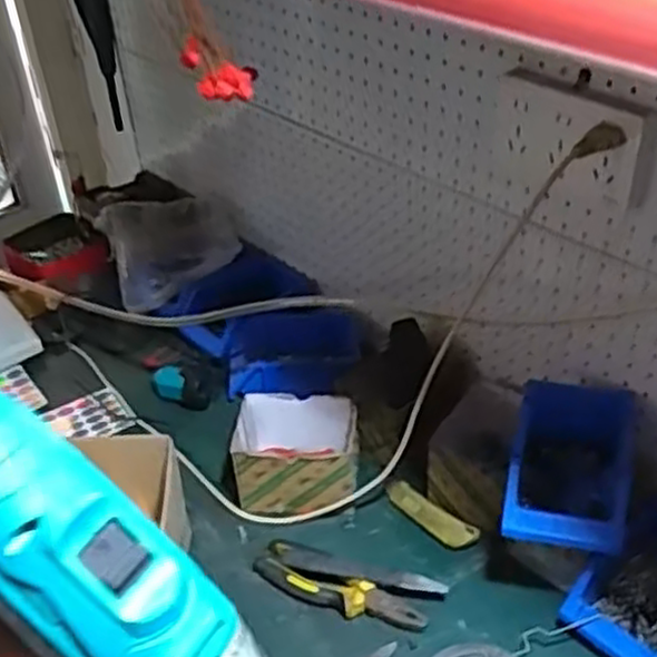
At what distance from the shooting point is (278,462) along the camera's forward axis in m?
0.943

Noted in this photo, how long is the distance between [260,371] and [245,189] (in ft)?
1.122

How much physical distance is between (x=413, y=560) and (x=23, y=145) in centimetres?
86.7

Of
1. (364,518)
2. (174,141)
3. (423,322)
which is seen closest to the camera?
(364,518)

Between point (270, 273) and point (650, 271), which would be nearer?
point (650, 271)

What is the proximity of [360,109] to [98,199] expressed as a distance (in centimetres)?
58.7

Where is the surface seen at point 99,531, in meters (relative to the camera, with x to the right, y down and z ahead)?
(-0.070, 0.062, 0.255)

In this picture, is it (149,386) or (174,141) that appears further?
(174,141)

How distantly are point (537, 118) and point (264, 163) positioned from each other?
1.730 ft

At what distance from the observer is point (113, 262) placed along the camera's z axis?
4.717ft

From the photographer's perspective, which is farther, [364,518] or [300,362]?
[300,362]

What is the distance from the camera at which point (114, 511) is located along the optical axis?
0.259 metres

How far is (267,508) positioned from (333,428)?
0.400 ft

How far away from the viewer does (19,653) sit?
274mm

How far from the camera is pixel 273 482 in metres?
0.956

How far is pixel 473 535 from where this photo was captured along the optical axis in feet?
2.999

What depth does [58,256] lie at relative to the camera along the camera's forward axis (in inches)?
58.36

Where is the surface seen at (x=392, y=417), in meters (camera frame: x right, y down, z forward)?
(0.077, 0.107, 0.994)

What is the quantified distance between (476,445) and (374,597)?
10.03 inches

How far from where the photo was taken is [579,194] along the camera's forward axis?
0.804m

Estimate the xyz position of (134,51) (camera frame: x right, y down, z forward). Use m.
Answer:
(-0.325, -0.462, 1.465)

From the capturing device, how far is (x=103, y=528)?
255 mm

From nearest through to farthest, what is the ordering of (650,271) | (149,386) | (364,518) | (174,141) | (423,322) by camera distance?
(650,271), (364,518), (423,322), (149,386), (174,141)
